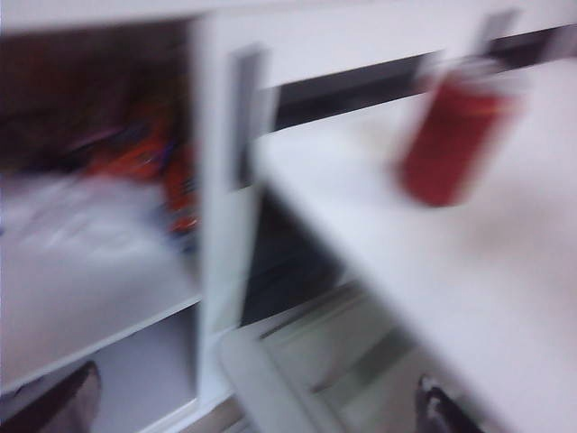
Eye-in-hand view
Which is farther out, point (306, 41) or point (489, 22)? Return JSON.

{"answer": "point (489, 22)"}

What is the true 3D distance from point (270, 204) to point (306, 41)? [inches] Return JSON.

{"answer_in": 7.6}

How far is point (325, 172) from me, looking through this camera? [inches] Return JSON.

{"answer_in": 14.5}

